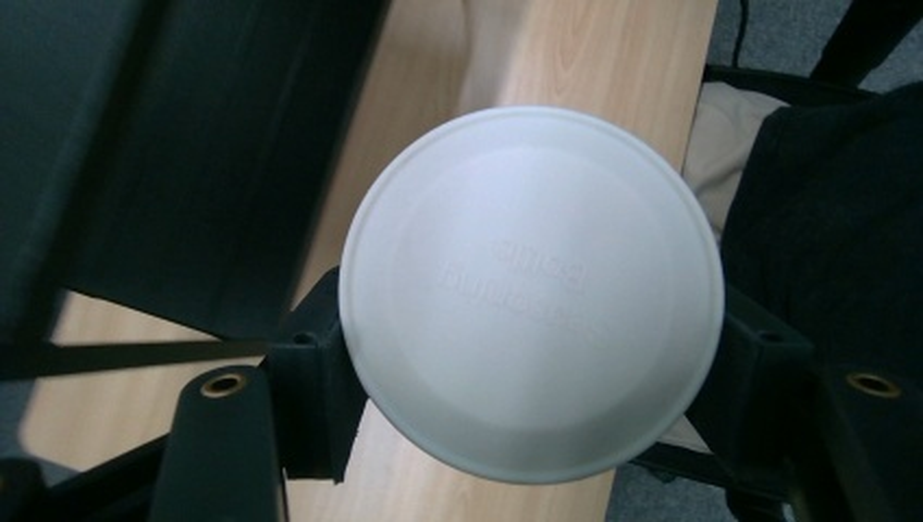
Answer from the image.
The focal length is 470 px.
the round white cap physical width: 6 centimeters
